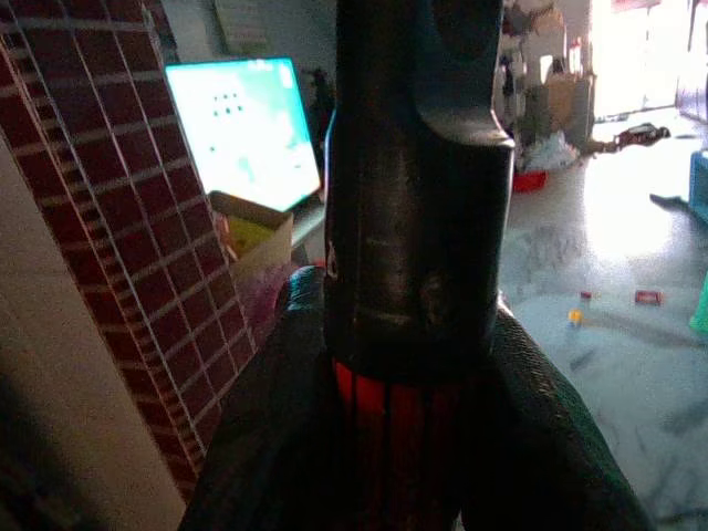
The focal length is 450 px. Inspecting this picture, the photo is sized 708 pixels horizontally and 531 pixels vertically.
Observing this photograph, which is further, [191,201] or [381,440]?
[191,201]

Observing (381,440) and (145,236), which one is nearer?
(381,440)

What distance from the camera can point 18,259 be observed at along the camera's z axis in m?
0.471

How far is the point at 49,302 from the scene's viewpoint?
49.1 cm

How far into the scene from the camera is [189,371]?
1.728 ft

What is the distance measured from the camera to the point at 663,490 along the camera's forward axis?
0.871 metres

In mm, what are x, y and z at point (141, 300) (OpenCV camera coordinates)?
(-222, 36, 464)

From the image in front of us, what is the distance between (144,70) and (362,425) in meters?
0.527

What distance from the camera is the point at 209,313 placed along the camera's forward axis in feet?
1.846

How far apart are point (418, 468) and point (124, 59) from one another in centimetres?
52.0

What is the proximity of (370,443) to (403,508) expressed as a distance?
0.043ft

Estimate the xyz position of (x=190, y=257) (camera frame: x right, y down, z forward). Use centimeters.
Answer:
(-19.6, -0.9, 53.4)

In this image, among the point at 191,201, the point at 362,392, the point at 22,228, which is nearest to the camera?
the point at 362,392

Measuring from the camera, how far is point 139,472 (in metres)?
0.616

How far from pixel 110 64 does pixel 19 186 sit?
14.3cm

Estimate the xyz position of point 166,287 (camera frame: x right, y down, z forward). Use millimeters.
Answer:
(-210, 24, 497)

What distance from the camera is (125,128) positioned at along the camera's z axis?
0.454 m

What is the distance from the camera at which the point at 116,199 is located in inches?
17.34

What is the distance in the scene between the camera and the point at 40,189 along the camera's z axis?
404 mm

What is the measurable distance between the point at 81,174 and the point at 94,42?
0.423 ft

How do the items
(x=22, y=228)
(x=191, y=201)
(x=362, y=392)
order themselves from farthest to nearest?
(x=191, y=201), (x=22, y=228), (x=362, y=392)

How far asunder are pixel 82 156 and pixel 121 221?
69mm
